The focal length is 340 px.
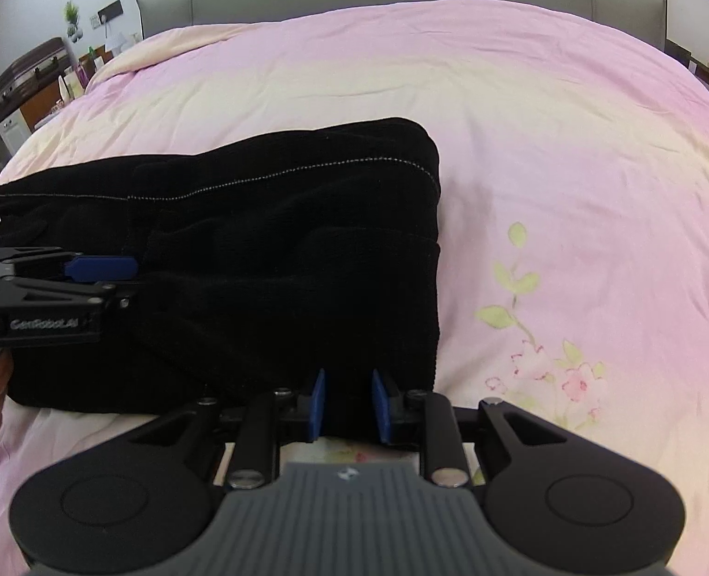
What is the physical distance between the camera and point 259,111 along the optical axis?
1.263 ft

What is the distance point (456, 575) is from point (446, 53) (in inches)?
23.10

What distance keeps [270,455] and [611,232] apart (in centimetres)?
26.5

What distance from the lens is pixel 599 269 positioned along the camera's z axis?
192 millimetres

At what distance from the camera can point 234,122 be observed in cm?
37.7

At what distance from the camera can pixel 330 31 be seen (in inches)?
21.85

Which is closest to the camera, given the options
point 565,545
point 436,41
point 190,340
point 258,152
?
point 565,545

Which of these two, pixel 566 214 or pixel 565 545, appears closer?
pixel 565 545

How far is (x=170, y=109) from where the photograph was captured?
445 mm

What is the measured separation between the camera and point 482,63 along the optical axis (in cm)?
41.1

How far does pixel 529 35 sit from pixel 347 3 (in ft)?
1.945

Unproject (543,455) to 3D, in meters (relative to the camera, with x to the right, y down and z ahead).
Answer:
(0.041, 0.036, 0.061)

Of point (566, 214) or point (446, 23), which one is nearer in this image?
point (566, 214)

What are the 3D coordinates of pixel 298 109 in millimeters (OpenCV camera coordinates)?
(-65, -210, 370)

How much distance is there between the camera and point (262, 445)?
7.0 cm

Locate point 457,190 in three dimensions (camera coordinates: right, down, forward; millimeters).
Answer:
(80, -76, 255)

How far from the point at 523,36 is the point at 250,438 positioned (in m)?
0.708

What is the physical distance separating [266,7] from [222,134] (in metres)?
0.865

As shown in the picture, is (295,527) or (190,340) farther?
(190,340)

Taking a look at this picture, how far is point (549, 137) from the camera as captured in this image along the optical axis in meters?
0.290

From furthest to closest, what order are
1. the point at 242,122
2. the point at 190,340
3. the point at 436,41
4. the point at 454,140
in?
the point at 436,41
the point at 242,122
the point at 454,140
the point at 190,340

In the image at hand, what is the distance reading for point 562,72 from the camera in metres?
0.389

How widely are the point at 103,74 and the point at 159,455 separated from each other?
45.49 inches
